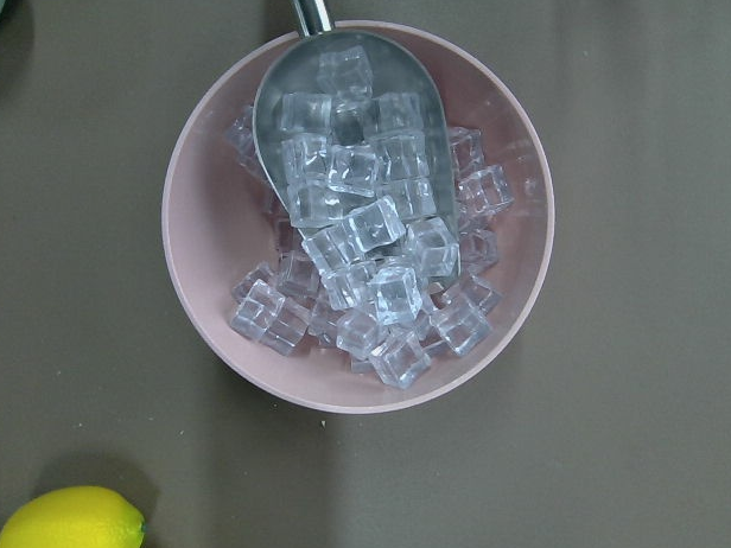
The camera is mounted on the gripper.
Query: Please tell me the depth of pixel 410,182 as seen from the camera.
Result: Roughly 0.287 m.
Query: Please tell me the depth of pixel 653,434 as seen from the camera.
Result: Roughly 0.364 m.
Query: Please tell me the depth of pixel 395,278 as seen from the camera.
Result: Roughly 0.287 m.
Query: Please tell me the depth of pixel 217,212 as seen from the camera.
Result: Roughly 0.327 m.
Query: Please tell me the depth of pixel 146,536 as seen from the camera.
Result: Roughly 0.385 m.
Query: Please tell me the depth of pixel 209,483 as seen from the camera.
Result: Roughly 0.383 m.
